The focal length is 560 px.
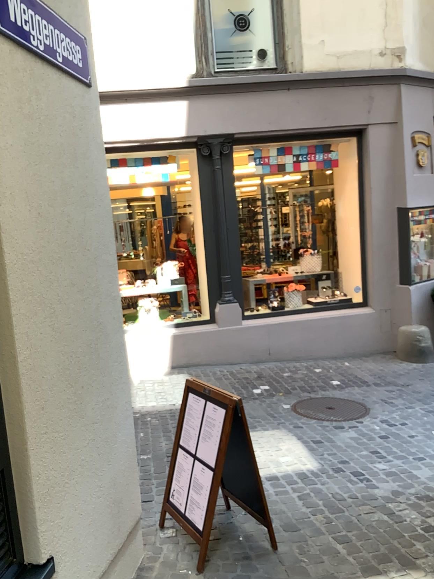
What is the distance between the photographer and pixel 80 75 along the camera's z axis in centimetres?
238

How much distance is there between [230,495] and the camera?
2.88 meters

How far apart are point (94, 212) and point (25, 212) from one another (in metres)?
0.62

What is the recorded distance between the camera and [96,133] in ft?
8.25

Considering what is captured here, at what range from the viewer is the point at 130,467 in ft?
9.22

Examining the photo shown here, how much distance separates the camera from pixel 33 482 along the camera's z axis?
1.78m

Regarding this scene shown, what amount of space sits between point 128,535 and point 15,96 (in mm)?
2075

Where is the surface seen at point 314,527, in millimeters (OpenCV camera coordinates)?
(536, 1309, 3098)

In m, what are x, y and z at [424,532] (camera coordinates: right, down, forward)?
(1.10, 1.29, 2.99)

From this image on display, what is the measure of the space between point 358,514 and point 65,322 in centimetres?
213

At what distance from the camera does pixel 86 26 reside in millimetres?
2487

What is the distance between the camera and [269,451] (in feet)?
13.9

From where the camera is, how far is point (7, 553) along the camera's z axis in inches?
67.7

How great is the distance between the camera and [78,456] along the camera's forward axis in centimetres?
212

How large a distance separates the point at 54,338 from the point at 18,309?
27 centimetres

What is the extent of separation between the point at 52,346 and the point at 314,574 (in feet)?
5.56

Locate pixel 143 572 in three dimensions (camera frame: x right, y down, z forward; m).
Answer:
(-0.35, 1.36, 2.69)
